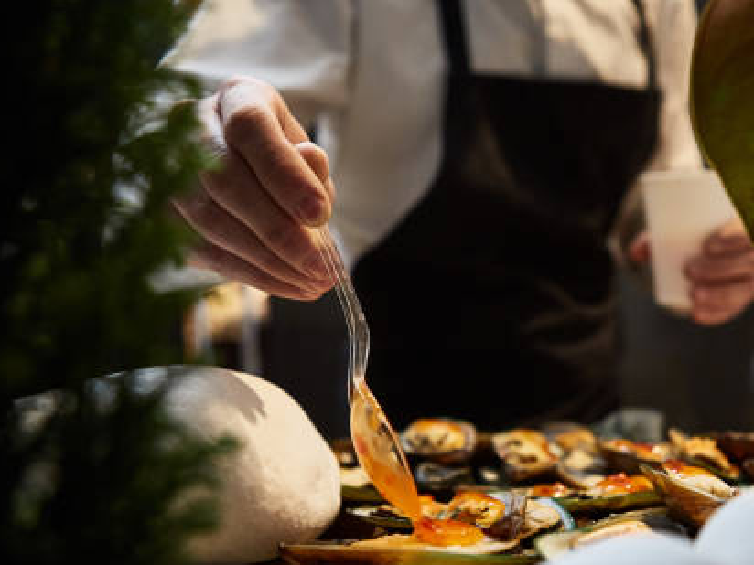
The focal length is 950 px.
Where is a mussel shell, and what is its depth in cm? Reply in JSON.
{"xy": [405, 556], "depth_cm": 35.2}
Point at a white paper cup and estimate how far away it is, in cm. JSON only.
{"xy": [679, 227], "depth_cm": 63.8}
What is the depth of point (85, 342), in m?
0.265
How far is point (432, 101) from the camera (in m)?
0.836
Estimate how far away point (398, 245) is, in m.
0.863
